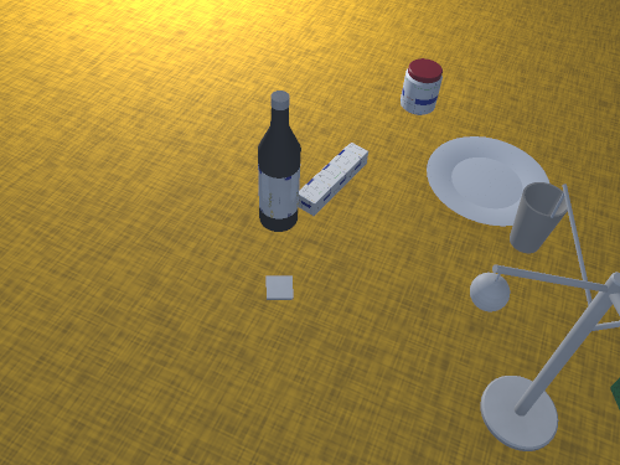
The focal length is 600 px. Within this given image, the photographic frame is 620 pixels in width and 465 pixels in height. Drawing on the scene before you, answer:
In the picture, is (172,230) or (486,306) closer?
(486,306)

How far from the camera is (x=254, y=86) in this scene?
1459mm

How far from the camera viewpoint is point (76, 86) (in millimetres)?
1425

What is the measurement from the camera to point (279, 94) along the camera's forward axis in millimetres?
968

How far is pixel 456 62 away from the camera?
1.565 metres

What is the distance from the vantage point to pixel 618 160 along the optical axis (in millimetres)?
1354

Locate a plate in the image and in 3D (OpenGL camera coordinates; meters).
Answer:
(482, 177), at (0.374, 0.118, -1.292)

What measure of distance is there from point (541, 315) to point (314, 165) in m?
0.546

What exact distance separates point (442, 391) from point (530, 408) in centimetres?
13.6

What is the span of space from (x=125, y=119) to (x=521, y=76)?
0.993 m

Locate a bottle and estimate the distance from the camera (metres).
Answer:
(279, 169), 1.042 metres

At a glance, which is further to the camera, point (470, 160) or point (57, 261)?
point (470, 160)

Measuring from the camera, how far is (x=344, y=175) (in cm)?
123.0

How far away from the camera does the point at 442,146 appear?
52.43 inches

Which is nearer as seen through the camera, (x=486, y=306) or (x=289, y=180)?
(x=486, y=306)

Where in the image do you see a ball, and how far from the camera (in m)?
(489,292), 0.643 m

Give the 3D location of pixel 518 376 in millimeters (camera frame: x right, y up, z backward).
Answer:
(344, -236, -994)

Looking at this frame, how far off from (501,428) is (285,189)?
1.742 feet

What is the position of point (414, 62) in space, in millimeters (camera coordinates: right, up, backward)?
(242, 392, -1371)

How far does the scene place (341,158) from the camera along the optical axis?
126.1cm
